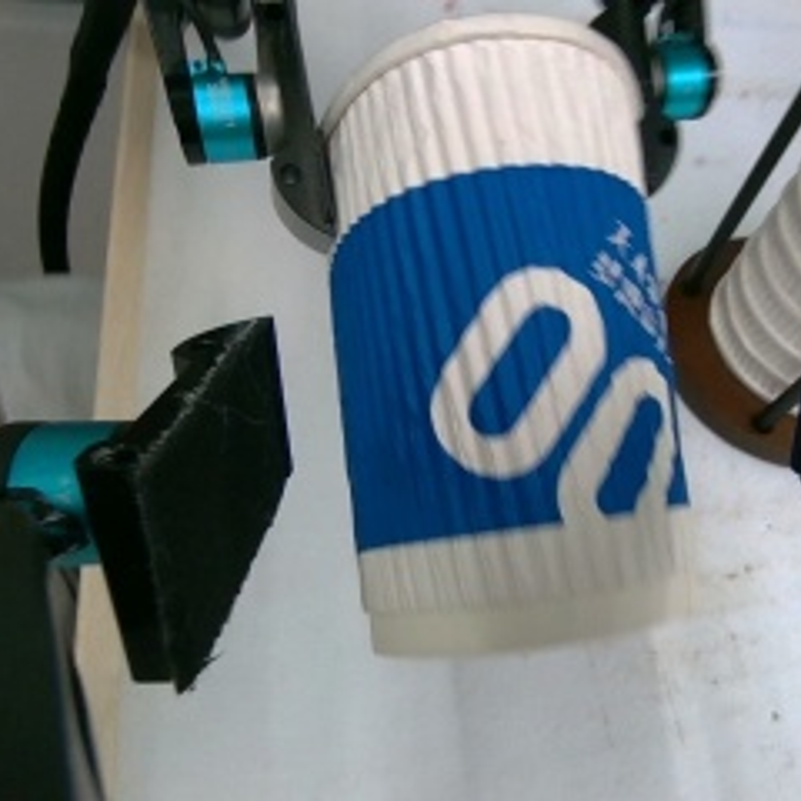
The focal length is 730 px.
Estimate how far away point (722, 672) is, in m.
0.24
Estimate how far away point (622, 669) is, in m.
0.23
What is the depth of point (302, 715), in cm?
21.1
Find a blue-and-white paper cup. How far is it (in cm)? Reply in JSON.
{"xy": [515, 472], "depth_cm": 10.3}
